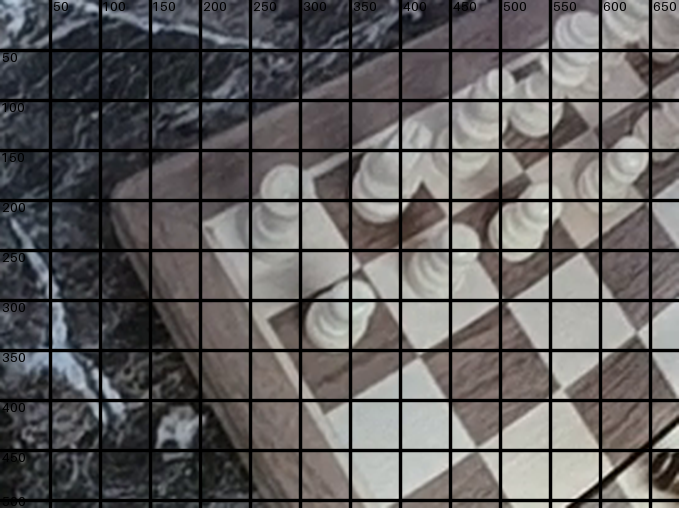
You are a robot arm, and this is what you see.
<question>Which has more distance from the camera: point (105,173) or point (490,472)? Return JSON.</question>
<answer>{"answer": "point (105,173)"}</answer>
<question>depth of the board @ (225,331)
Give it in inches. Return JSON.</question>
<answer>{"answer_in": 8.8}</answer>
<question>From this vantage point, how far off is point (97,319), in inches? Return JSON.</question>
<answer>{"answer_in": 9.6}</answer>
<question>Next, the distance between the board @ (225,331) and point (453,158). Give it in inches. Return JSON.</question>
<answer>{"answer_in": 3.2}</answer>
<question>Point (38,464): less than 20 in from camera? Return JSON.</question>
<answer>{"answer": true}</answer>
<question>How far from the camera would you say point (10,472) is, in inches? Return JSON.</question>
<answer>{"answer_in": 8.9}</answer>
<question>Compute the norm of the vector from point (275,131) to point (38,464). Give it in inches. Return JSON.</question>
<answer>{"answer_in": 4.7}</answer>
